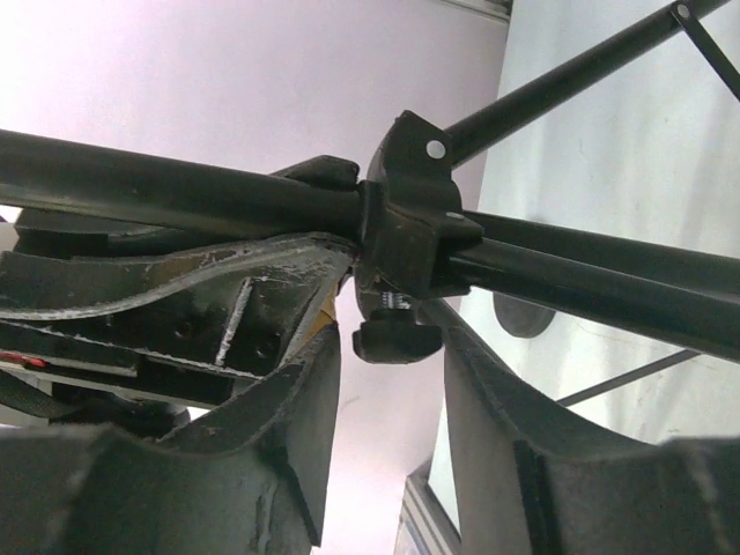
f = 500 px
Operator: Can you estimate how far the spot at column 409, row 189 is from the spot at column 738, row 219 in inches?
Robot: Approximately 10.6 in.
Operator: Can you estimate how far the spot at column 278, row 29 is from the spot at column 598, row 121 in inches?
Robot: Approximately 16.6 in.
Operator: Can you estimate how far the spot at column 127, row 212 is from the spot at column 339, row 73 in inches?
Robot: Approximately 23.4 in.
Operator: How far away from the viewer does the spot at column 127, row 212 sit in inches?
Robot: Approximately 5.3 in.
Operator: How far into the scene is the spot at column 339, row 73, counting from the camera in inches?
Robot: Approximately 26.5 in.
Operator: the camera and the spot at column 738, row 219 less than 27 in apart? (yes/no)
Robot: Yes.
